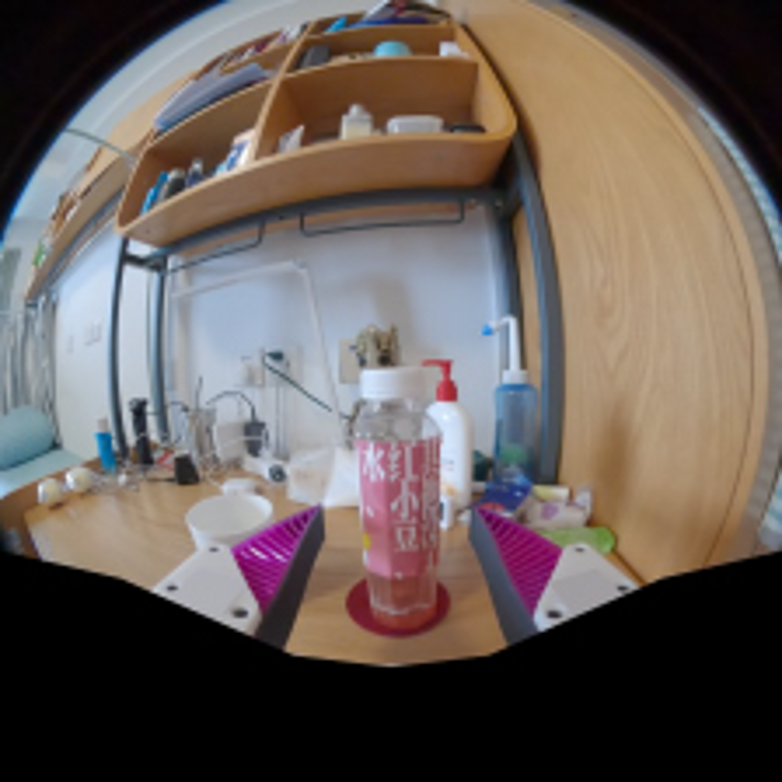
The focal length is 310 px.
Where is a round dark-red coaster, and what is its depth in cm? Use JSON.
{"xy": [361, 609], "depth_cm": 20.4}
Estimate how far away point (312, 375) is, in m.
0.61
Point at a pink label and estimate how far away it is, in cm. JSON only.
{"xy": [399, 483], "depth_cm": 16.3}
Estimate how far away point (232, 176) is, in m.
0.34
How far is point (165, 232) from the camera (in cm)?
44.1
